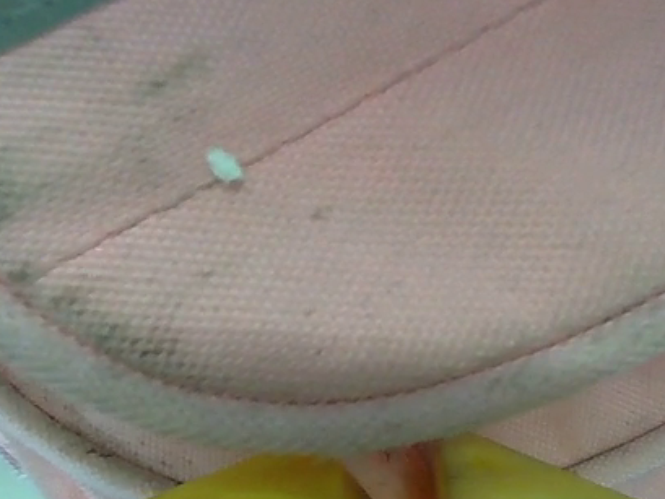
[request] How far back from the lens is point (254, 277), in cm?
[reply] 7.0
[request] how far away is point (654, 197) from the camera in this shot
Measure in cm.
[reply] 7.0
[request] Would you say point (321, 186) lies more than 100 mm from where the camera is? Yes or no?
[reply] no
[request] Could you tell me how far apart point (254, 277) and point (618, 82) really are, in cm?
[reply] 4.8
